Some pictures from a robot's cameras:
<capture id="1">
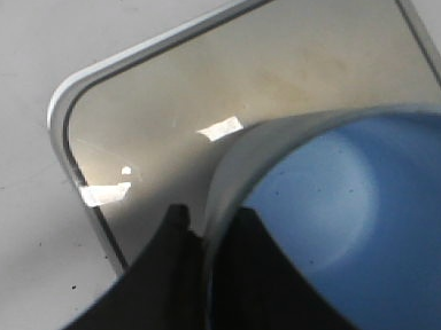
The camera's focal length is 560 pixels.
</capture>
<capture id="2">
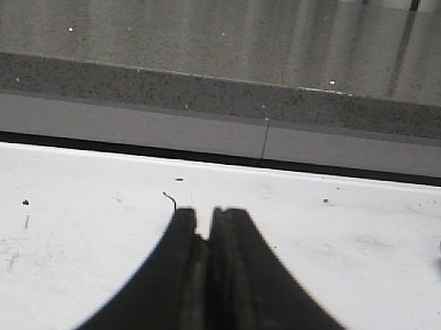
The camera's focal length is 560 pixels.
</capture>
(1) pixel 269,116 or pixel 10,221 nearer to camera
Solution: Pixel 10,221.
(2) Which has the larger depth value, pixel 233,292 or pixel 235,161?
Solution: Pixel 235,161.
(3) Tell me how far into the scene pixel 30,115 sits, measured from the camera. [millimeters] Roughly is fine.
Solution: 577 mm.
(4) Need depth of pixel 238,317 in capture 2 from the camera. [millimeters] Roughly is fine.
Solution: 81 mm.
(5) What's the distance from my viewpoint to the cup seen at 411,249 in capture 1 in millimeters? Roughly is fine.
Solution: 176 mm.
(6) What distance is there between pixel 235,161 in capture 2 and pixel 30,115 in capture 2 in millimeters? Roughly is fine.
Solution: 222 mm.
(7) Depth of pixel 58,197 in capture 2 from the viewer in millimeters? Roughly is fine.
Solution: 499 mm.
